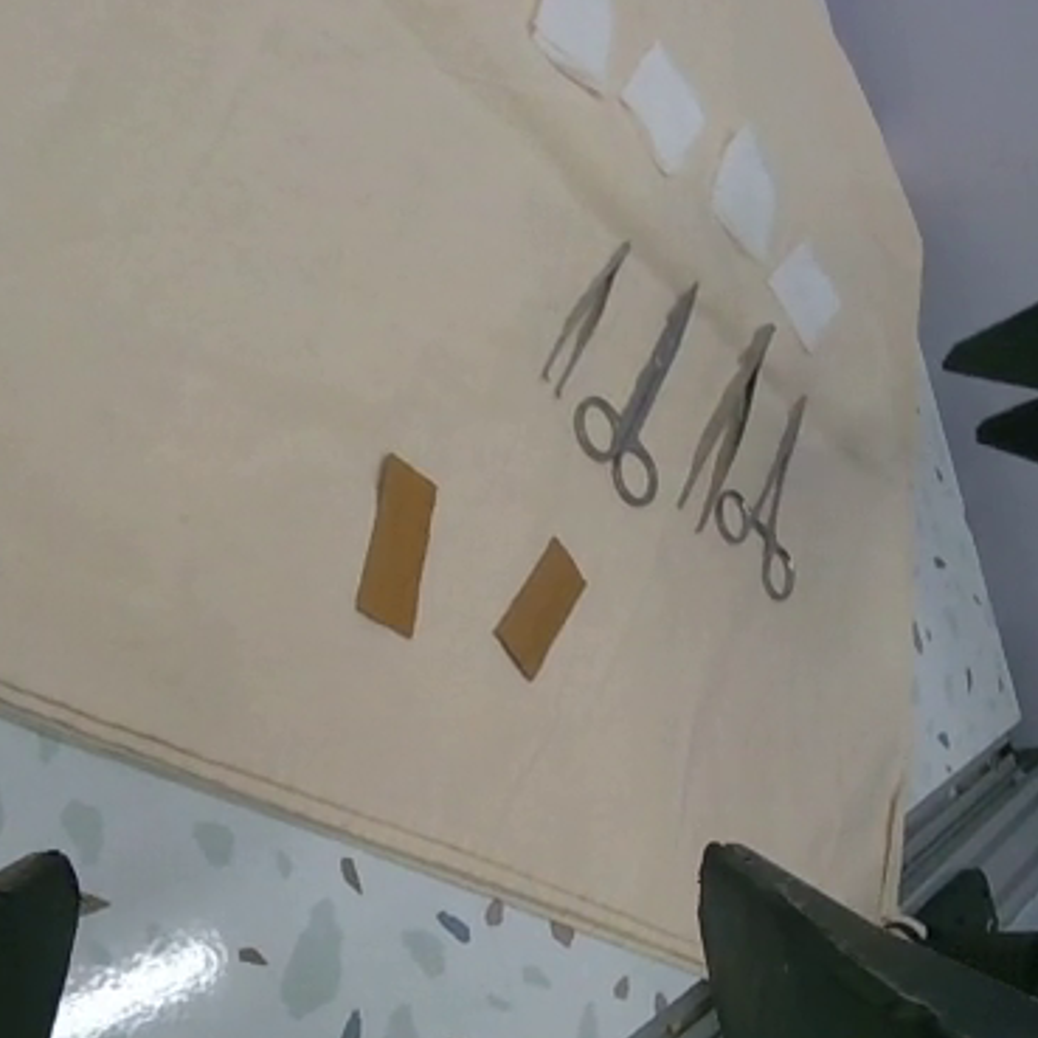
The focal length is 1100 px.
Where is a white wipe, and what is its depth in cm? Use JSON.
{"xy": [659, 94], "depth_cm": 54.3}
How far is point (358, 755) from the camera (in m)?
0.344
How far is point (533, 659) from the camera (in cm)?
40.7
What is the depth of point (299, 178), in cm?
36.8
